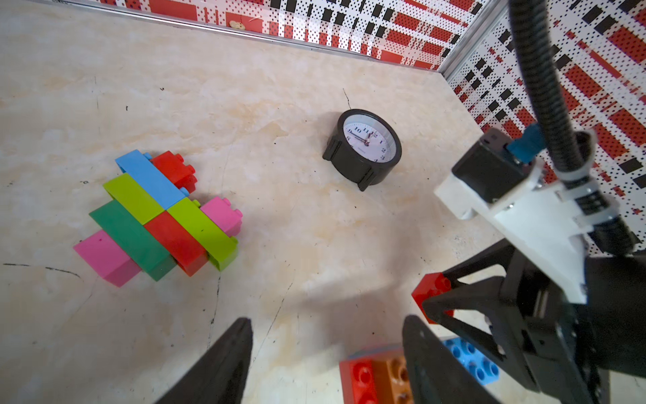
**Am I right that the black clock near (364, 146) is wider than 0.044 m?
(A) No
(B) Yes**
B

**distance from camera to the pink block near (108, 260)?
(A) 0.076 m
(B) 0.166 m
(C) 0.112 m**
B

